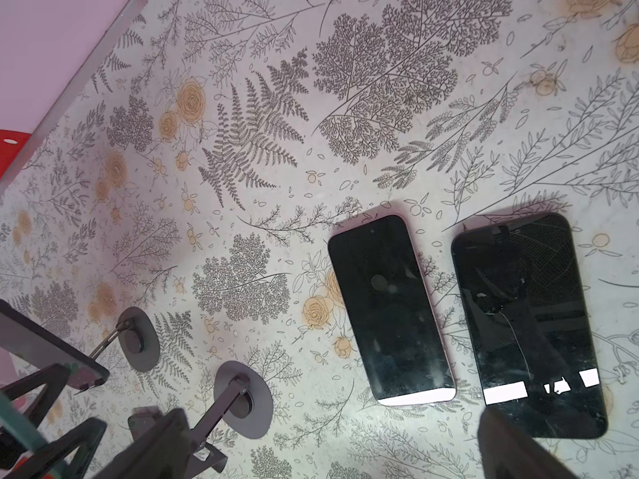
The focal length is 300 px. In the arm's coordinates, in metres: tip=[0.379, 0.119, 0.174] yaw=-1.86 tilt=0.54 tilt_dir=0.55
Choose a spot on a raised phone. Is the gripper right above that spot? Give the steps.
Raised phone: at (20, 333)
Spot straight below the gripper: (415, 307)
Gap right in the image ≈ -0.360 m
Gap up in the image ≈ -0.041 m
Image right, in the arm's axes = (cos(yaw), sin(yaw)) = (cos(-1.86), sin(-1.86)) = (-0.285, -0.958)
Image up, in the arm's axes = (-sin(yaw), cos(yaw)) = (0.958, -0.285)
Move = gap right × image right + gap up × image up = -0.360 × (-0.285, -0.958) + (-0.041) × (0.958, -0.285) = (0.063, 0.357) m
Goal = tip + move = (0.379, 0.119) + (0.063, 0.357) = (0.442, 0.476) m
Length of the move = √(0.063² + 0.357²) = 0.363 m
Lined up (within 0.02 m)? 0.363 ≥ 0.02, so no
